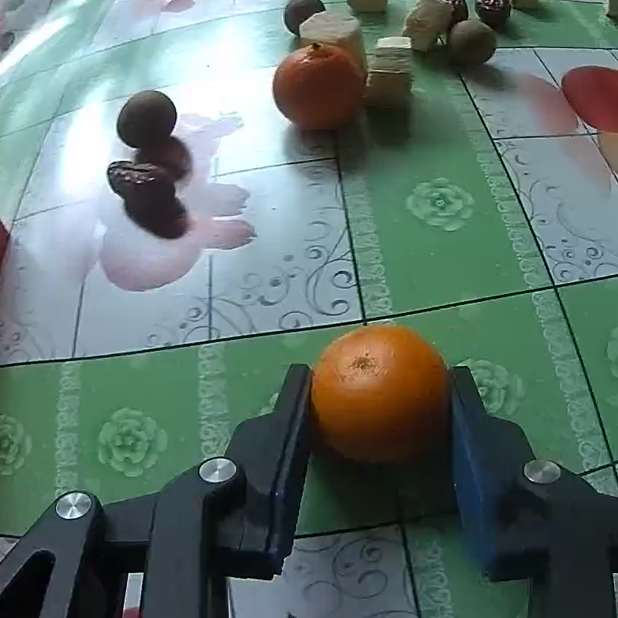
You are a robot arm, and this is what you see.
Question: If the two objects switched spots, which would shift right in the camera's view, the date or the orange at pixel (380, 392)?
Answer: The date

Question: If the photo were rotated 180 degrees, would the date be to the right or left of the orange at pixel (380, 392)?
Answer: Right

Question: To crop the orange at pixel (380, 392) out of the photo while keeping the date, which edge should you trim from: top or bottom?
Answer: Bottom

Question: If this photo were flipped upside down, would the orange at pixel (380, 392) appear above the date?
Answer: Yes

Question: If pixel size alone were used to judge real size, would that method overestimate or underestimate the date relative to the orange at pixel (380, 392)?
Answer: Underestimate

